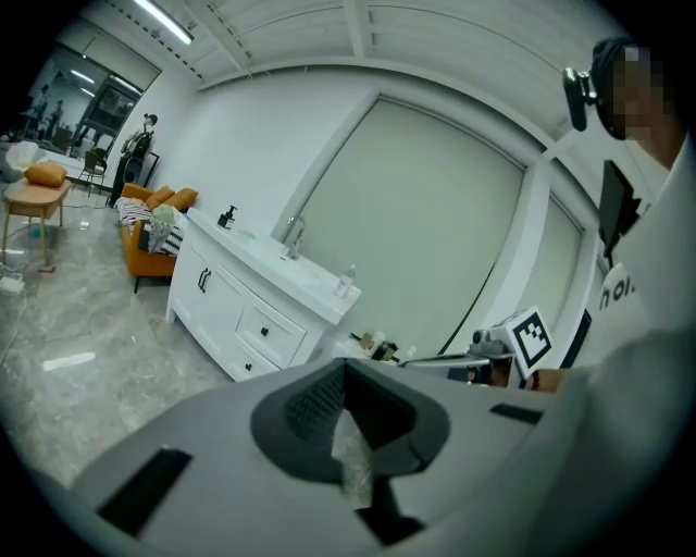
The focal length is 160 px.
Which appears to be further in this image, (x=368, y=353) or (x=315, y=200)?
(x=315, y=200)

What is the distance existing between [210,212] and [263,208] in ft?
2.283

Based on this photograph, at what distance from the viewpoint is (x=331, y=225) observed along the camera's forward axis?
1227 millimetres

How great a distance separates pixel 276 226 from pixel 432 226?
3.783 ft

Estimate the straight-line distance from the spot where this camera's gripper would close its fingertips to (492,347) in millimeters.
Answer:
188

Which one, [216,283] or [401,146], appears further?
[401,146]

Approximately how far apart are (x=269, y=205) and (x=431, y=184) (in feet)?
4.131

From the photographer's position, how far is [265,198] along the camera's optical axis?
1.133 meters

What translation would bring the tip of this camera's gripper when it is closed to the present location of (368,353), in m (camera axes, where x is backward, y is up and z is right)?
(-0.976, -0.471, 0.140)

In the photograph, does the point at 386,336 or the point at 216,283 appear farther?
the point at 386,336

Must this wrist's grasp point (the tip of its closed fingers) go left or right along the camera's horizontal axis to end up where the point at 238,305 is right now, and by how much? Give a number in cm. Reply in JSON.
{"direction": "left", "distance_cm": 48.1}

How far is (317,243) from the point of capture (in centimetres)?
124.9

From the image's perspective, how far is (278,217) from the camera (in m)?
1.111

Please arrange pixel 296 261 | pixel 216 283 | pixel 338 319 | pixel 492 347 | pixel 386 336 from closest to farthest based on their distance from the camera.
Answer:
pixel 492 347, pixel 338 319, pixel 216 283, pixel 296 261, pixel 386 336

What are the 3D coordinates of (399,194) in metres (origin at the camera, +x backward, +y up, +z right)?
(-1.134, 0.640, 0.400)

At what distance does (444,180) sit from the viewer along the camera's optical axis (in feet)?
3.513

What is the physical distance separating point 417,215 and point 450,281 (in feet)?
1.787

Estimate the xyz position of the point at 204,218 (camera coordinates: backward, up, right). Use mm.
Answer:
(-706, 332, -779)

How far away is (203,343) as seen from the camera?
2.289 feet

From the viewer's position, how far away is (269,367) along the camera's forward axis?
0.615 meters

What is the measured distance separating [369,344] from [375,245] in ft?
2.371

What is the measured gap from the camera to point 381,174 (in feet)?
3.777

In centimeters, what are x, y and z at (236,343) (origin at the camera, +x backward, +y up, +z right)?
(-64.7, -30.0, -51.0)

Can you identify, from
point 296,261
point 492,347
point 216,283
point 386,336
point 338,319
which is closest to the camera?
point 492,347

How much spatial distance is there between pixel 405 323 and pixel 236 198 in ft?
5.699

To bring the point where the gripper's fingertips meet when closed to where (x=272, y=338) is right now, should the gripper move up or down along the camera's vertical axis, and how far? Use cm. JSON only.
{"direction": "down", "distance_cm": 19.3}

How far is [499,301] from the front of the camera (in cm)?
86.9
